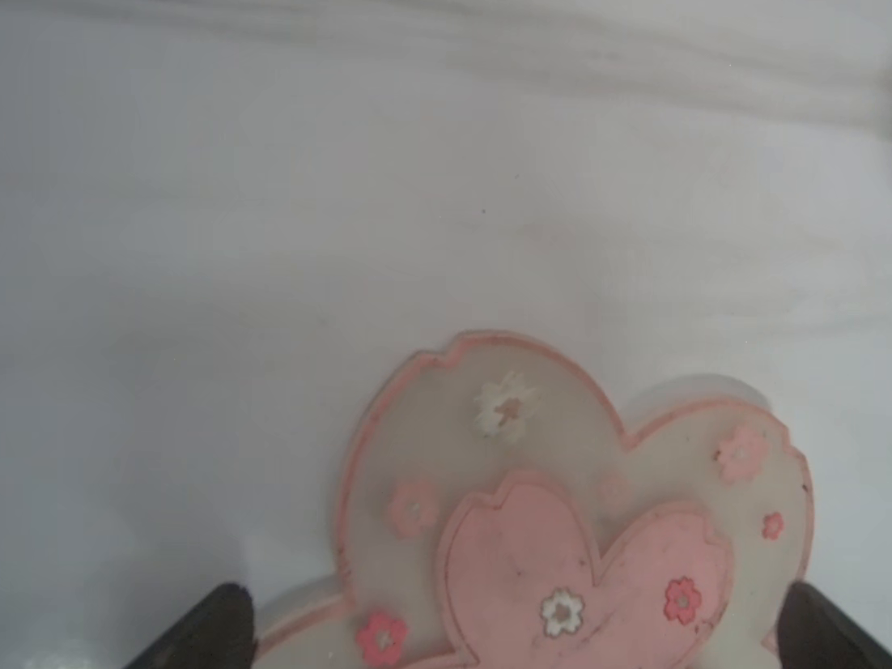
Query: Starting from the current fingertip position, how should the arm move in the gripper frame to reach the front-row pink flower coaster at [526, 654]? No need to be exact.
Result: 0.00m right, then 0.03m down, then 0.01m forward.
